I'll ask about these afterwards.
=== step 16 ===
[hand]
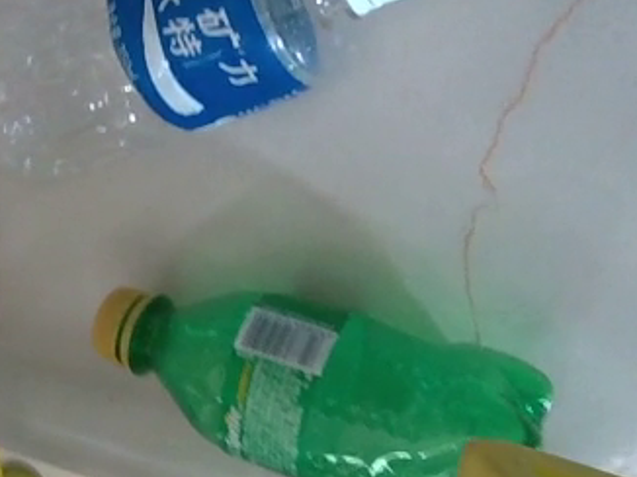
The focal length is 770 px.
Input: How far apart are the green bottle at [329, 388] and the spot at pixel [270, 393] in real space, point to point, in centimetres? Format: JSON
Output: {"answer_cm": 1.9}
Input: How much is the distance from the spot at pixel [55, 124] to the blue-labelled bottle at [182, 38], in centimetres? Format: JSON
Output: {"answer_cm": 11.8}
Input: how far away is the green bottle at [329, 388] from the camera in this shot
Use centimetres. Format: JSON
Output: {"answer_cm": 24.5}
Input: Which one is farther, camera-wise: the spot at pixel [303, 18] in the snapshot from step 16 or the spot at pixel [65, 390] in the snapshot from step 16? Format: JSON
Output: {"answer": "spot at pixel [65, 390] in the snapshot from step 16"}
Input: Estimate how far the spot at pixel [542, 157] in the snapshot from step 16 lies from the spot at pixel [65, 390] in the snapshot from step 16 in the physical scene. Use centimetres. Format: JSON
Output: {"answer_cm": 21.6}
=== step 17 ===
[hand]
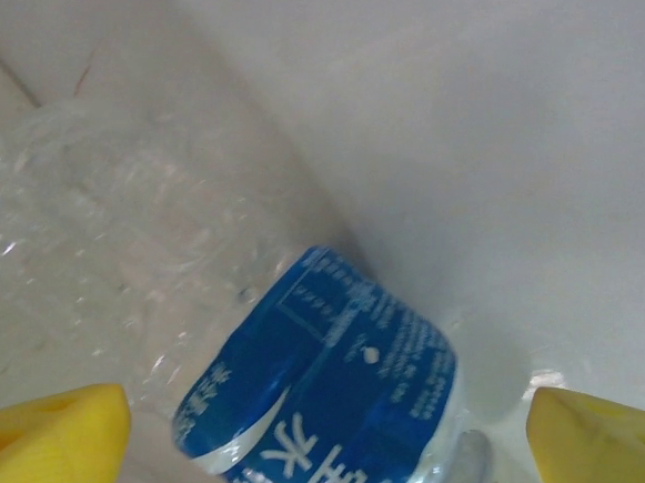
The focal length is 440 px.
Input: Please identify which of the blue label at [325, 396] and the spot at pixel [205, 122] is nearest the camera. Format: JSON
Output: {"answer": "blue label at [325, 396]"}
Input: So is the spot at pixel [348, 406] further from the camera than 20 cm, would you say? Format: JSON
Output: {"answer": false}
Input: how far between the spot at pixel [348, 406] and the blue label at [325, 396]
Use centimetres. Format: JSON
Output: {"answer_cm": 0.5}
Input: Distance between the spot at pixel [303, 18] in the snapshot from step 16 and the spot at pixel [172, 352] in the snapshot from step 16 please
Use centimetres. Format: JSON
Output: {"answer_cm": 12.6}
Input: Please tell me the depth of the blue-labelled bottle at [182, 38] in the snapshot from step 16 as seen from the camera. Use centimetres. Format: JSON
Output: {"answer_cm": 22.0}
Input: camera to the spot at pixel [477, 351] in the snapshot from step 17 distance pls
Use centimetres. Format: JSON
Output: {"answer_cm": 13.1}
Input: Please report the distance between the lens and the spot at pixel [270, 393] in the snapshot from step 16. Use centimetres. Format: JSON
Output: {"answer_cm": 24.9}
